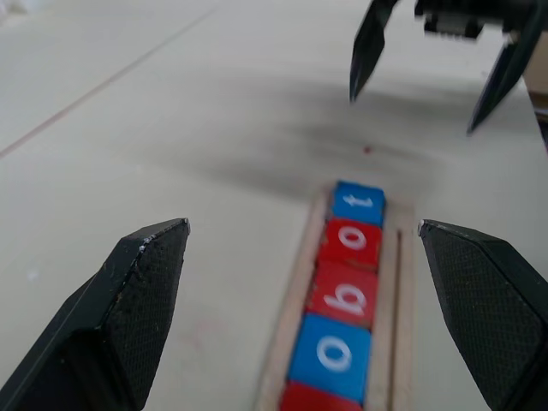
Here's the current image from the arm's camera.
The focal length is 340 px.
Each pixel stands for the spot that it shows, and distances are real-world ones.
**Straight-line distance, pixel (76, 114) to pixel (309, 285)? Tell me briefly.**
The 3D distance between pixel (76, 114) and pixel (309, 285) comes to 24.4 centimeters.

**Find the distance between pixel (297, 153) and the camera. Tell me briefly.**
The range from the camera to pixel (297, 153) is 25.2 centimeters.

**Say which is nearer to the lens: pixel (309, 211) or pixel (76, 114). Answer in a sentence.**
Weighing pixel (309, 211) against pixel (76, 114) for camera distance, the nearer is pixel (309, 211).

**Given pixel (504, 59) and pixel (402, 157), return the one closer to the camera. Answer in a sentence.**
In the comparison between pixel (504, 59) and pixel (402, 157), the closer to the camera is pixel (504, 59).

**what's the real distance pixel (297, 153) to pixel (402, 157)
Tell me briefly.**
The distance from pixel (297, 153) to pixel (402, 157) is 7.9 centimeters.

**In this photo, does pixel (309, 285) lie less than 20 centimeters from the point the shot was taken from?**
yep

